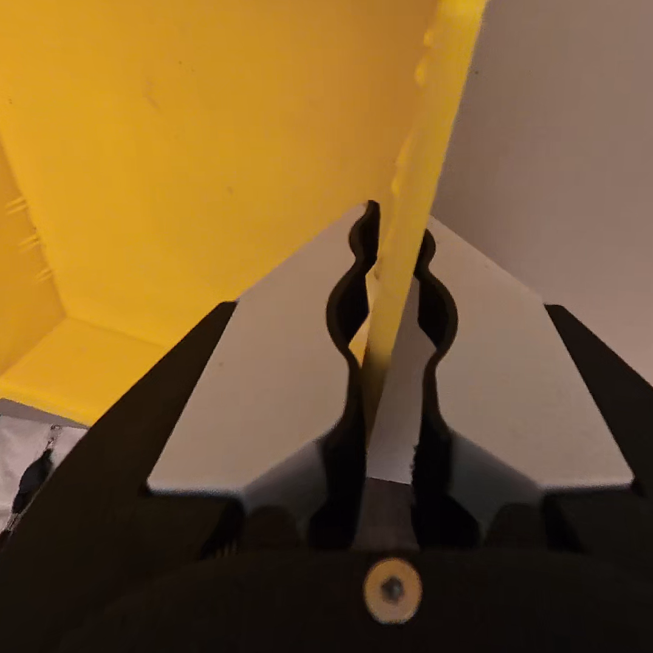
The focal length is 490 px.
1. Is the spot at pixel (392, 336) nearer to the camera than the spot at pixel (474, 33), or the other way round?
spot at pixel (474, 33)
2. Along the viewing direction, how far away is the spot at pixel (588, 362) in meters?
0.078
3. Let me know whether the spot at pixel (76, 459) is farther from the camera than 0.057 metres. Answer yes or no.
Yes.
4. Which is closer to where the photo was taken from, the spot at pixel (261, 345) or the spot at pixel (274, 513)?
spot at pixel (274, 513)
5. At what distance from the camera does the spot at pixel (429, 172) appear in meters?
0.090
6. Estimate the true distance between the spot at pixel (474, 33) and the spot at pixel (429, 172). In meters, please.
0.026
